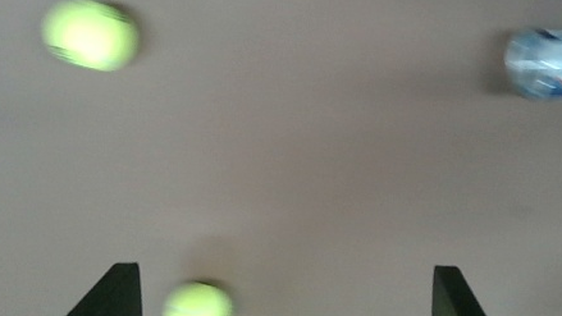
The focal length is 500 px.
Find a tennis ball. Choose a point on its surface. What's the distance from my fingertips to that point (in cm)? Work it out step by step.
Where the fingertips would meet: at (286, 294), depth ≈ 16.4 cm
Tennis ball: at (90, 33), depth ≈ 46.7 cm
Ahead = object depth − fingertip depth = 46.7 − 16.4 = 30.3 cm
Right of the fingertips ≈ -20.5 cm
Down from the fingertips ≈ -13.1 cm
Straight-line distance = √(ahead² + right² + down²) = √(30.3² + (-20.5)² + (-13.1)²) = 38.9 cm
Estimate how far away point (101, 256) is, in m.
0.61
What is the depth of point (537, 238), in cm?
64.8
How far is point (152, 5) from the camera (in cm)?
51.8
